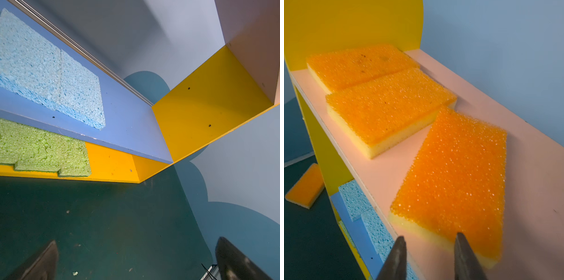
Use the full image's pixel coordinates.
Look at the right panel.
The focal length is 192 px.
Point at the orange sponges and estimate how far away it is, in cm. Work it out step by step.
Location: (457, 181)
Edges: (413, 162), (504, 202)
Size in pixels = sqrt((504 - 413)^2 + (202 - 162)^2) = 99 px
True size ≈ 6.9 cm
Depth = focal length * true size / size in pixels = 192 * 6.9 / 99 = 13.4 cm
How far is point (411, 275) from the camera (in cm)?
32.5
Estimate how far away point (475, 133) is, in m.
0.175
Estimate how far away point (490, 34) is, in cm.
43.9
